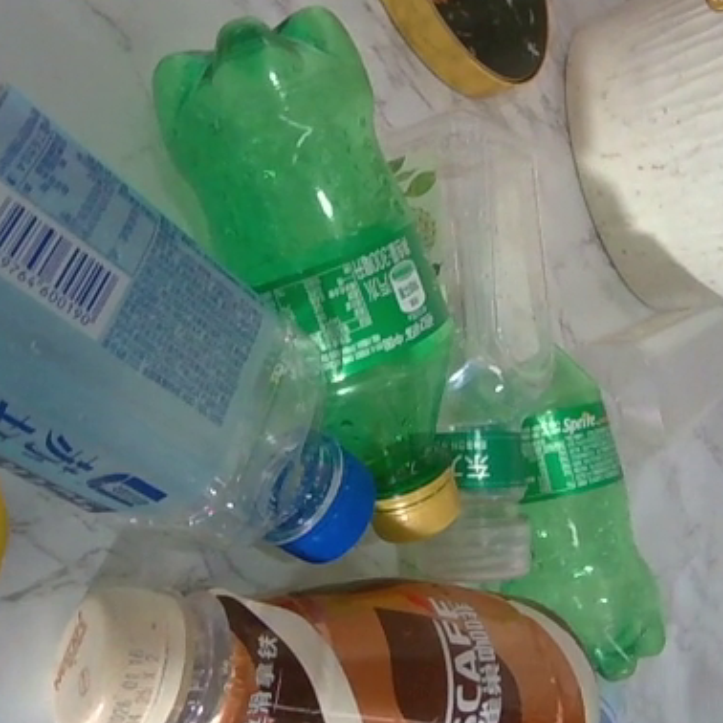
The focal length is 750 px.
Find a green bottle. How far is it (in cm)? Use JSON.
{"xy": [264, 117], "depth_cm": 20.1}
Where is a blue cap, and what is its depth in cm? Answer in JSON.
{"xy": [337, 494], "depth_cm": 19.9}
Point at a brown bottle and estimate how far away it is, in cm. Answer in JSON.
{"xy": [383, 653], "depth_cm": 19.5}
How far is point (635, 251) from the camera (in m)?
0.472
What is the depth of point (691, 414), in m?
0.392
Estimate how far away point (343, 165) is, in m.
0.207
